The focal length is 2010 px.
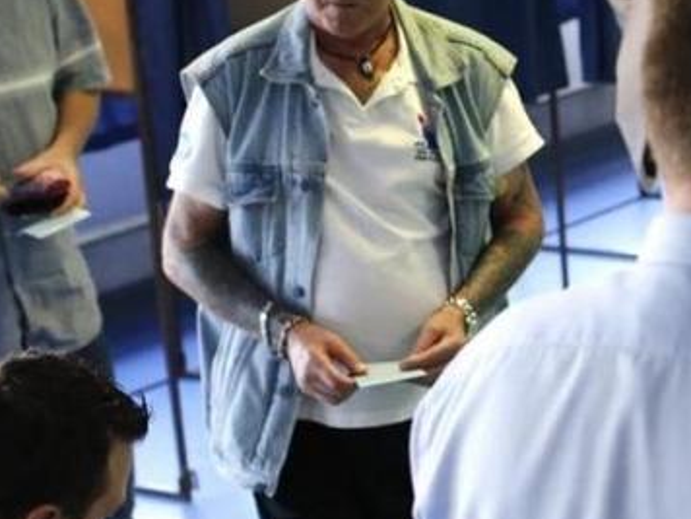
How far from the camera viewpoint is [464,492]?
1.33 metres

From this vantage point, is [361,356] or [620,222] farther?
[620,222]

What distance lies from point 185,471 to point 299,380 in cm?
191

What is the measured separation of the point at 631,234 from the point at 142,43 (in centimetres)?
233

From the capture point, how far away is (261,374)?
273 centimetres

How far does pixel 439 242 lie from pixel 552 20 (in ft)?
9.32

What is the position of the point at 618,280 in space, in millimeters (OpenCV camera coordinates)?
(171, 14, 1254)

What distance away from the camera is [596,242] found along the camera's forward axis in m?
6.22

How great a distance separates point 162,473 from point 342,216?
2064 mm

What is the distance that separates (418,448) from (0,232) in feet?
6.45

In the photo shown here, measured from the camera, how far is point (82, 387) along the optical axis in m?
1.97

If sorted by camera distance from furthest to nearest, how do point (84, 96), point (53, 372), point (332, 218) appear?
1. point (84, 96)
2. point (332, 218)
3. point (53, 372)

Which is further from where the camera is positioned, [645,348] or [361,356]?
[361,356]

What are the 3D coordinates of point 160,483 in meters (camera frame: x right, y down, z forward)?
(-0.41, 0.50, 4.59)

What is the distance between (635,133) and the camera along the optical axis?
5.20 meters

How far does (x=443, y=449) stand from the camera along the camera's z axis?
1.35 meters

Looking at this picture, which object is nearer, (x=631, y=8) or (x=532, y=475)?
(x=532, y=475)

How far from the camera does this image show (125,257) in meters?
5.91

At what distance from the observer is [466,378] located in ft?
4.43

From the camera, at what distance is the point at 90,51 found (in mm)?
3405

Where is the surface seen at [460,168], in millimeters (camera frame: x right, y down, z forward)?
(157, -124, 2731)

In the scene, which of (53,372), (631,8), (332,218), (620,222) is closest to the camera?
(53,372)

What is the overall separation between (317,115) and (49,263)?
81 centimetres
